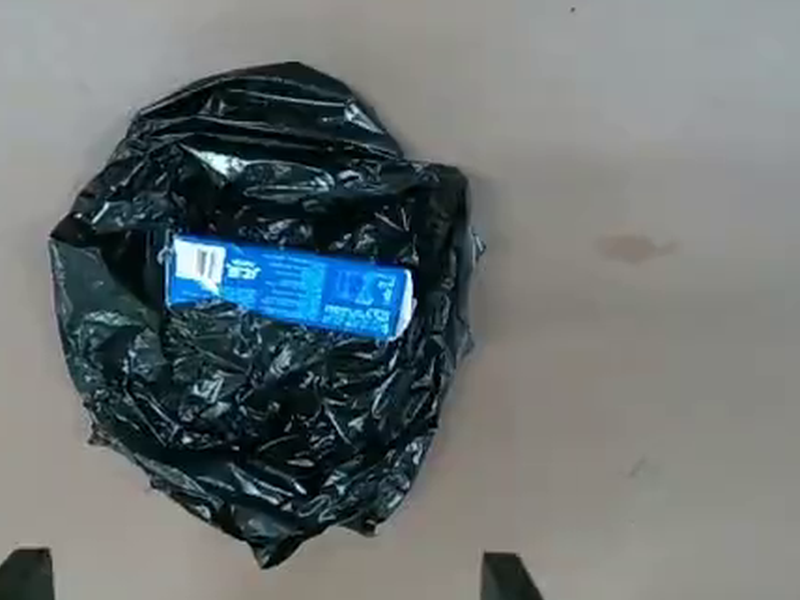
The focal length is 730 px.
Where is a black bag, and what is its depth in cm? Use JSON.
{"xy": [253, 430], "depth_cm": 63.1}
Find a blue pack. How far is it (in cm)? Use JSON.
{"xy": [290, 285], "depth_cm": 53.6}
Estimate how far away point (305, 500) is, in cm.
59.8
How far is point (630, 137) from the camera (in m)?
0.569
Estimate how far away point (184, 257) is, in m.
0.528
